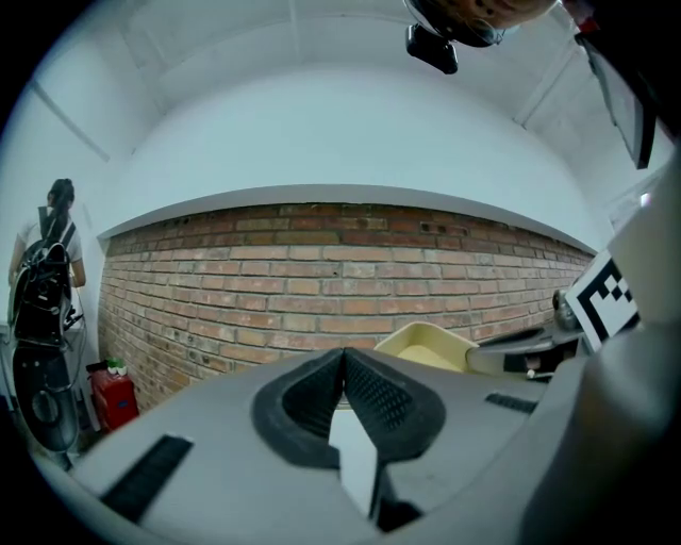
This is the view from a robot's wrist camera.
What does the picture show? It shows a wide-angle view from a gripper in a room with a brick and white wall, with a person off to the left.
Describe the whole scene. A fisheye view looks past a gripper with dark, textured fingers towards a brick wall with a white wall above it. A pale yellow open container and a black-and-white patterned marker are on the right. On the left, a person with dark hair stands near a red case, wearing or standing behind dark equipment.
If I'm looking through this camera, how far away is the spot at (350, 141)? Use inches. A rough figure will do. 18
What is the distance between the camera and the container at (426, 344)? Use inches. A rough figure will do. 8
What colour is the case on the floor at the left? Red
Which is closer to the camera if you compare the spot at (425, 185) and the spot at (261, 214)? spot at (425, 185)
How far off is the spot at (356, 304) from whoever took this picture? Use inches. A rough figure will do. 19
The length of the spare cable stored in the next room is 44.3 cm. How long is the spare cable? 44.3 cm
